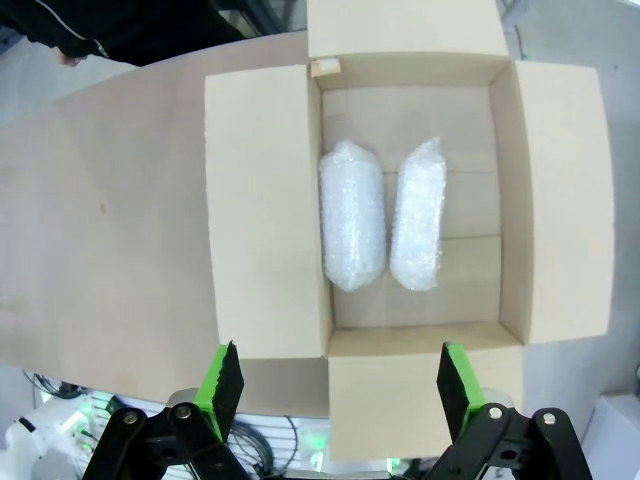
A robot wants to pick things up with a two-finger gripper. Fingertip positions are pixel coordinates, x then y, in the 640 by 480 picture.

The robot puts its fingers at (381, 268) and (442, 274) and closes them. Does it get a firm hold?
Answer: No

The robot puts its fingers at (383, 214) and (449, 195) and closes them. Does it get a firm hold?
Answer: Yes

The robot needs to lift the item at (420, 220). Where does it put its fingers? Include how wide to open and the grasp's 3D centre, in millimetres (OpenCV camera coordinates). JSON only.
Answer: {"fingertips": [[386, 211], [446, 215]], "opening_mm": 77, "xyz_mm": [119, -43, 435]}

